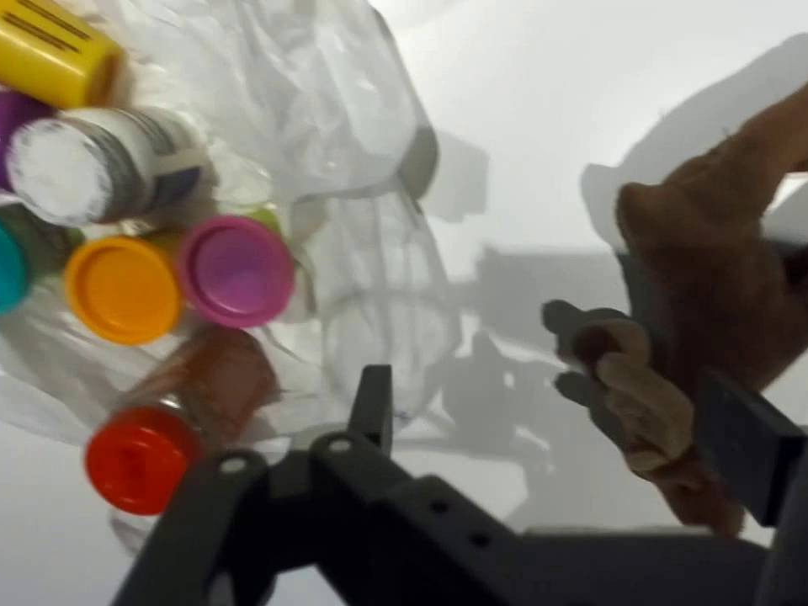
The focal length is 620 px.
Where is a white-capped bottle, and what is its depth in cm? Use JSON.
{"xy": [62, 172], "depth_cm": 23.2}
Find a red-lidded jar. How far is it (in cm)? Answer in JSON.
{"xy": [143, 458], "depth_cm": 24.9}
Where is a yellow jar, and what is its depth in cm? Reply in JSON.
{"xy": [34, 50], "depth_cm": 25.9}
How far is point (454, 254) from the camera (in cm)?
32.0
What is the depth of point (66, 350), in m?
0.320
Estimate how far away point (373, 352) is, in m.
0.292
